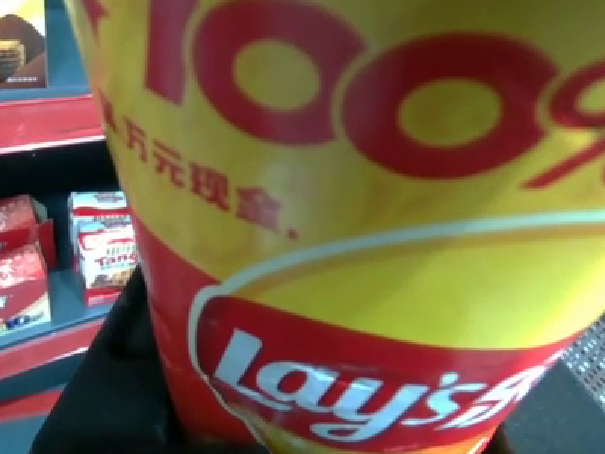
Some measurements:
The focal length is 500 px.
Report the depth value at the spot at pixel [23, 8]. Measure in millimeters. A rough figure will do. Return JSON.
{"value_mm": 313}

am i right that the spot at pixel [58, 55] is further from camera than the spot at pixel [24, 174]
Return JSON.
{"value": false}

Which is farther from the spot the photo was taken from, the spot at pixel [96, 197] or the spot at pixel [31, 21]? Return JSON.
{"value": "spot at pixel [96, 197]"}

